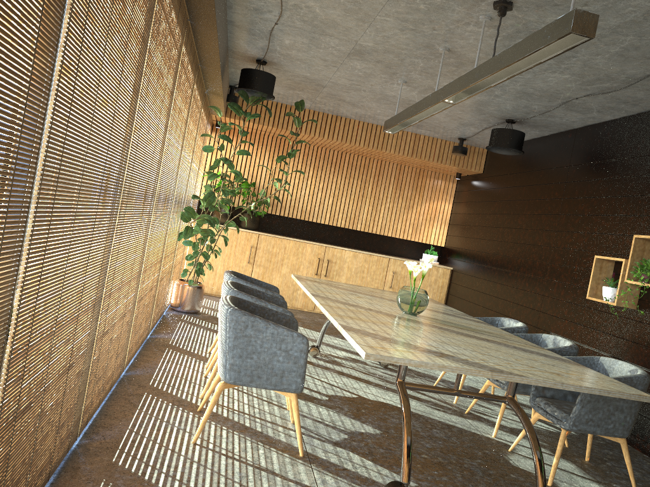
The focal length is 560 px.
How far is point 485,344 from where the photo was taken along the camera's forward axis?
4212 mm

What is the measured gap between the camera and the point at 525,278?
8.07 meters

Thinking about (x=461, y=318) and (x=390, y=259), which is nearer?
(x=461, y=318)

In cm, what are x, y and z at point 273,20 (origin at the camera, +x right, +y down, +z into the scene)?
(-52, -222, 561)

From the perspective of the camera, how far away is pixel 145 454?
11.2 feet

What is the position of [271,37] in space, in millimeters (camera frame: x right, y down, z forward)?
(-577, -2249, 6126)

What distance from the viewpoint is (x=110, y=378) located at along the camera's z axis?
4.19m

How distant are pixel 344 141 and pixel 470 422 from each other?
5648mm

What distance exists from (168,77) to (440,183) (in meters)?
7.75

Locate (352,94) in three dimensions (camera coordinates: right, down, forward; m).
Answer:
(0.39, -2.11, 8.00)

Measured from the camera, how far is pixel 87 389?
11.2 ft

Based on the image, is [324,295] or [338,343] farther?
[338,343]

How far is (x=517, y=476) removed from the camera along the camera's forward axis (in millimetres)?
4204

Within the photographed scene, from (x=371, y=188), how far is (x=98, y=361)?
26.1 feet

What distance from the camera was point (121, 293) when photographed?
3.97 metres

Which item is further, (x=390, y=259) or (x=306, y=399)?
(x=390, y=259)

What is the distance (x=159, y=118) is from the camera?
4.19 m

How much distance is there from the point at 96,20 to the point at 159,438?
261cm

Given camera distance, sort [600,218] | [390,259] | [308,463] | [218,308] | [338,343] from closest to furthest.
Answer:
[308,463]
[600,218]
[338,343]
[218,308]
[390,259]

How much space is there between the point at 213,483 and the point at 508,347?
7.75 ft

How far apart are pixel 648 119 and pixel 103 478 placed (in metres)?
6.26

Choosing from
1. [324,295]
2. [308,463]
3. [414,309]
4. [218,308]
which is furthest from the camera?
[218,308]

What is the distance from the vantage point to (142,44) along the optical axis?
314 centimetres
